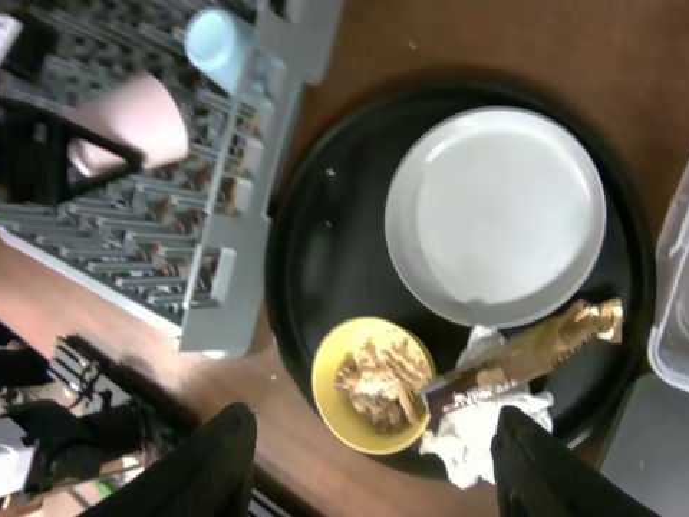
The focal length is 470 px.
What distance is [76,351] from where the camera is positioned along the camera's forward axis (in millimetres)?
675

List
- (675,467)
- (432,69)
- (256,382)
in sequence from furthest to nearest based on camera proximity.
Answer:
(256,382) > (432,69) > (675,467)

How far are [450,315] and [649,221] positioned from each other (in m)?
0.176

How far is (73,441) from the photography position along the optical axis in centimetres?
49.7

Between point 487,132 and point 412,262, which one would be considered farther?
point 412,262

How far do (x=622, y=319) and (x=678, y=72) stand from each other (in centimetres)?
19.8

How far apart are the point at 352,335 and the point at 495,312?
13.5cm

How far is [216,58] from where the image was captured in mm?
434

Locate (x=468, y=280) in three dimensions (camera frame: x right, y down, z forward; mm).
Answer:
(114, 20, 419)

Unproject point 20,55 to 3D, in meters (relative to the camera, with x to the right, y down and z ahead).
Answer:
(-0.225, -0.142, 0.335)

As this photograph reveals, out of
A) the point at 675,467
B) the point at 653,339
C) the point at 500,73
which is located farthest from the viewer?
the point at 500,73

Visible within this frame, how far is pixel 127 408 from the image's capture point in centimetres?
58.3

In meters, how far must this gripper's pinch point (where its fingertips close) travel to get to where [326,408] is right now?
0.362

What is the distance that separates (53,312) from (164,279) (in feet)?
0.922

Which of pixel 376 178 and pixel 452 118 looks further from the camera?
pixel 376 178

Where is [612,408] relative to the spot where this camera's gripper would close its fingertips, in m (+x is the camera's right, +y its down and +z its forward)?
(0.204, 0.083, 0.255)

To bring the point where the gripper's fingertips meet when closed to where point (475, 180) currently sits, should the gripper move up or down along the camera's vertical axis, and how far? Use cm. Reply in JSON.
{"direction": "up", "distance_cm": 10.5}

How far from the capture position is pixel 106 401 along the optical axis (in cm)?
62.4

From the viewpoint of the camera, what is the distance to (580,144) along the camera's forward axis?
1.175ft

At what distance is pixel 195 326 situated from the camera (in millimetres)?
470

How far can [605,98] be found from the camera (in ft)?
1.217

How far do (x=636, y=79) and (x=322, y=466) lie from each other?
0.467 meters

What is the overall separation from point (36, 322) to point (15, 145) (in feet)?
1.699

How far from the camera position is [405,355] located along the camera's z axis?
431mm

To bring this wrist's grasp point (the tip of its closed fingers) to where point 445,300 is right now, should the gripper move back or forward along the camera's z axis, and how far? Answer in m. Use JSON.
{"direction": "forward", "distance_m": 0.329}

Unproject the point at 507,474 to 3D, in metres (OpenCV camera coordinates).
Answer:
(0.030, 0.040, 0.084)

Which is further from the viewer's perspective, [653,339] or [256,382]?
[256,382]
